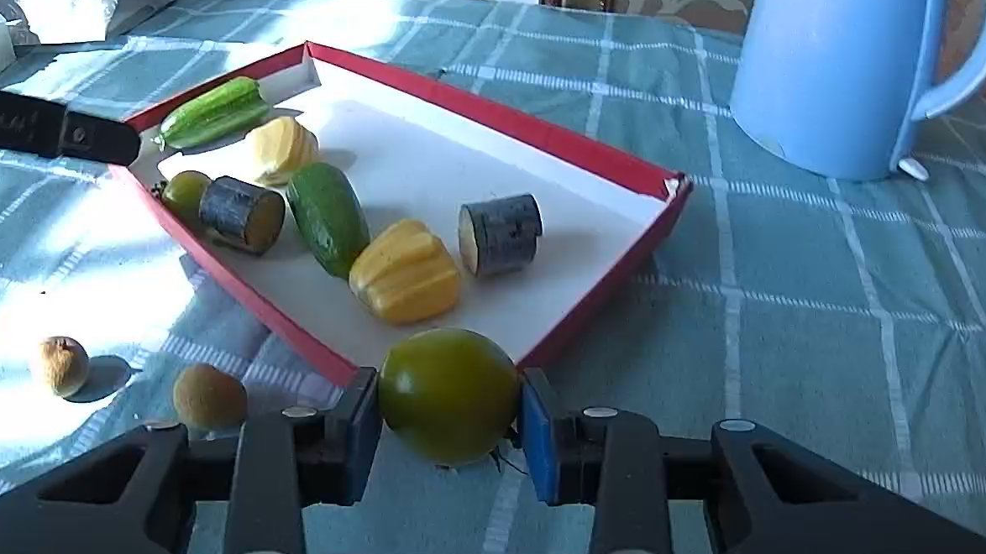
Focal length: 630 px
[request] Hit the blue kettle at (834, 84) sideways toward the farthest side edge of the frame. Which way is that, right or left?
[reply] left
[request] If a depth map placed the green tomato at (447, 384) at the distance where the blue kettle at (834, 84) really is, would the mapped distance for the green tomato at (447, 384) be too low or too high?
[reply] too high
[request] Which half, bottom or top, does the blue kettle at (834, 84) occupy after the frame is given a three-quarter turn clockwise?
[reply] top
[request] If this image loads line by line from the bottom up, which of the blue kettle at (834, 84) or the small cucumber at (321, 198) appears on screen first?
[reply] the small cucumber
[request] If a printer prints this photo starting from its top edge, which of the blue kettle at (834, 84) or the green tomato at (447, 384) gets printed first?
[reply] the blue kettle
